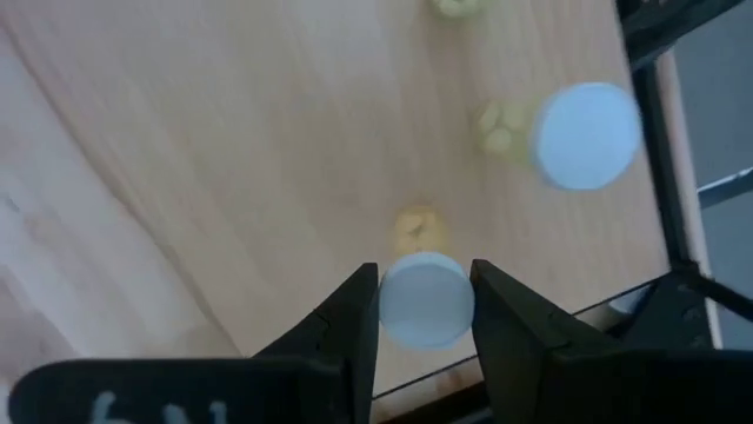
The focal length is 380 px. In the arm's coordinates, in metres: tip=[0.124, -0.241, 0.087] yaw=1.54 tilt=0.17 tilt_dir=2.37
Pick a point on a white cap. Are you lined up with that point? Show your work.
White cap: pixel (427, 300)
Going straight down, the gripper lands at: (416, 279)
Offset right in the image ≈ 0.000 m
Offset up in the image ≈ 0.001 m
Image right, in the arm's axes = (cos(yaw), sin(yaw)) = (cos(1.54), sin(1.54)) = (0.031, 1.000)
Image up, in the arm's axes = (-sin(yaw), cos(yaw)) = (-1.000, 0.031)
Move = offset right * image right + offset up * image up = 0.000 * (0.031, 1.000) + 0.001 * (-1.000, 0.031) = (-0.001, 0.000) m
Goal = tip + move = (0.124, -0.241) + (-0.001, 0.000) = (0.123, -0.241) m
Length of the move = sqrt((-0.001)^2 + 0.000^2) = 0.001 m
Lined up (within 0.02 m)? 0.001 < 0.02, so yes
